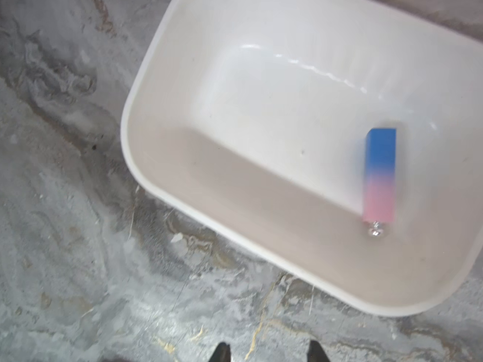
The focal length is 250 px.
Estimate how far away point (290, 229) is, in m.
0.22
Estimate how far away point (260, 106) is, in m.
0.23
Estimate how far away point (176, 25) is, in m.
0.18
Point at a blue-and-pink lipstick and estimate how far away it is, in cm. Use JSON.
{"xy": [380, 175], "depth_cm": 19.3}
